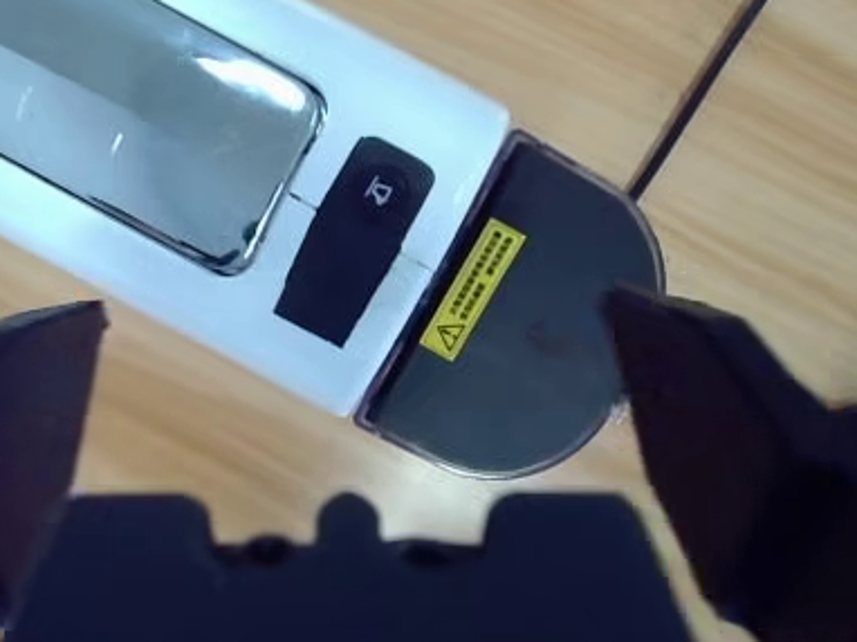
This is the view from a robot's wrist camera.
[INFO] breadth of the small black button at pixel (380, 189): 20 mm
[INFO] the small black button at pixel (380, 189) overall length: 47 mm
